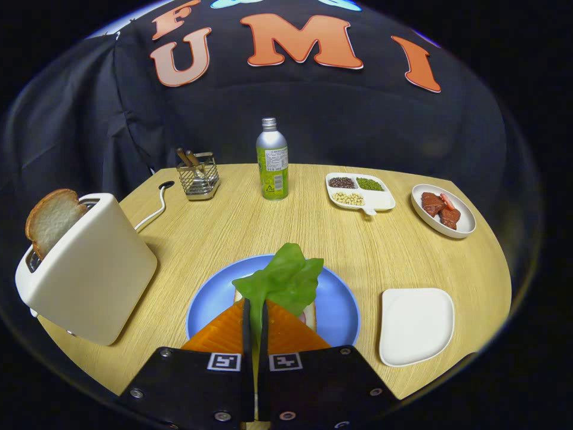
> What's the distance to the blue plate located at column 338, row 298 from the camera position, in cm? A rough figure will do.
22 centimetres
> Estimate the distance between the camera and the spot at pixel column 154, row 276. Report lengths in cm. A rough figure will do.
25 centimetres
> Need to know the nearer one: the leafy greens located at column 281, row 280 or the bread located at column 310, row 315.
The leafy greens
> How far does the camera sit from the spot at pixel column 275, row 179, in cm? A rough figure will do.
41 centimetres
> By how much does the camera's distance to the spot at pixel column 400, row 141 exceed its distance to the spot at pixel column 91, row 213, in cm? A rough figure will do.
41 centimetres
